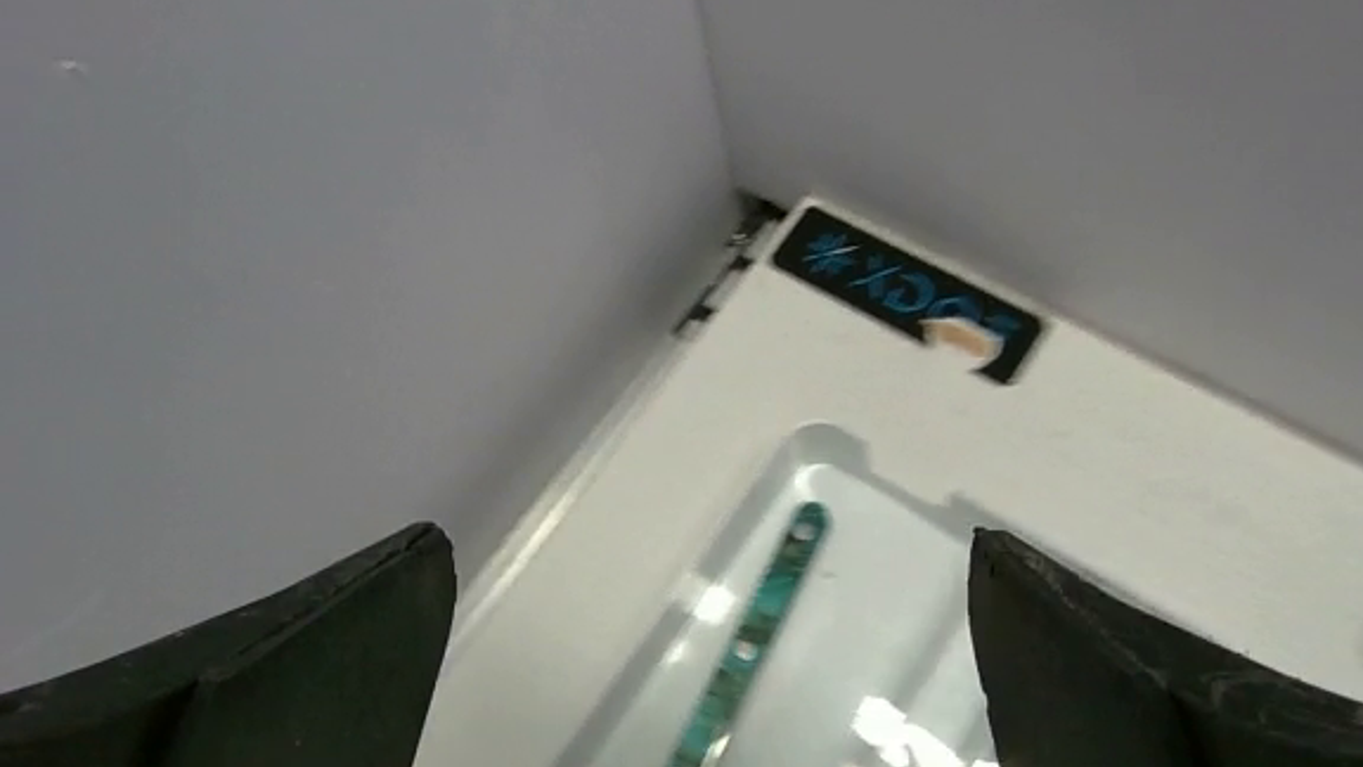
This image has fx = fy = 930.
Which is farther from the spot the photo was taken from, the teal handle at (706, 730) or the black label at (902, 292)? the black label
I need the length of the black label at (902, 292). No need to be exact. 106 millimetres
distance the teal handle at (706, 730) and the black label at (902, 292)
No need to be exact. 182 millimetres
